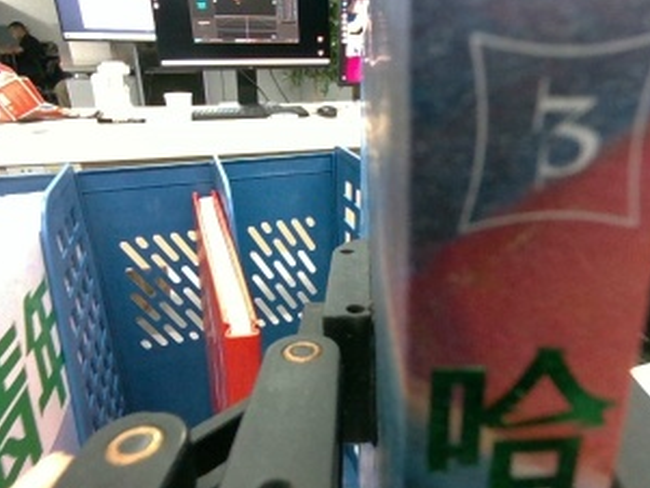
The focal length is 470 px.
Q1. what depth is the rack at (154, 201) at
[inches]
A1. Estimated at 12.3in.

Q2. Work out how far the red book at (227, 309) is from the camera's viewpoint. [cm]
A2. Somewhere near 17.6cm.

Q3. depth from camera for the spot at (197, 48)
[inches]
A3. It's roughly 64.4in from the lens.

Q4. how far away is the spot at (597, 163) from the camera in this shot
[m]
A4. It's about 0.037m away.

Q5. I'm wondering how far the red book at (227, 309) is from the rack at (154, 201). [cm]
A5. That's roughly 16.3cm.

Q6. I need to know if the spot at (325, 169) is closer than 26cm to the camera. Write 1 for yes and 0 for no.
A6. 0

